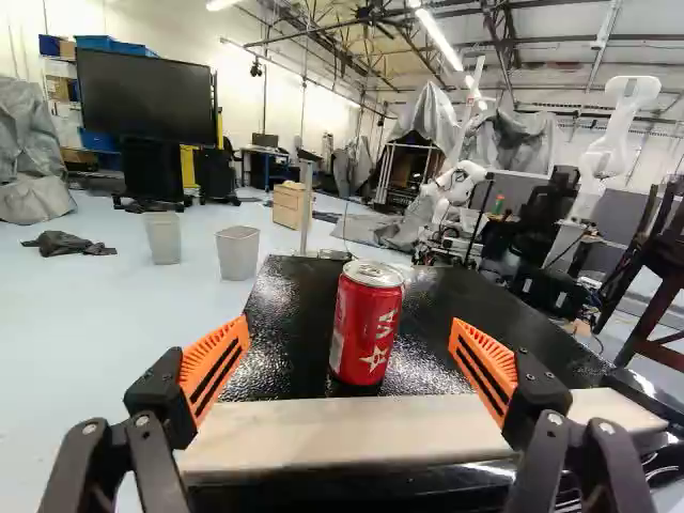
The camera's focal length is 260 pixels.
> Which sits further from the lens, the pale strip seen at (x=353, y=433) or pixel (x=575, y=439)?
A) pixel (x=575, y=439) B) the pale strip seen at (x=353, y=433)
B
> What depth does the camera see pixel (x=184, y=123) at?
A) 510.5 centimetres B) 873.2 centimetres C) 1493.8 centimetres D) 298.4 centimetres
D
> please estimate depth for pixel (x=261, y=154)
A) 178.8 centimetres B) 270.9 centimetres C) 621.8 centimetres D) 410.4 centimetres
C
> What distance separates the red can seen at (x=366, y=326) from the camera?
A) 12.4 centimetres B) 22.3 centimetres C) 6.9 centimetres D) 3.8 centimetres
B
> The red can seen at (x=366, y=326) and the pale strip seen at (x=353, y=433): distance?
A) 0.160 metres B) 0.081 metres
B
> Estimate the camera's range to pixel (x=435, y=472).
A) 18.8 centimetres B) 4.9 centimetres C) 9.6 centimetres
A
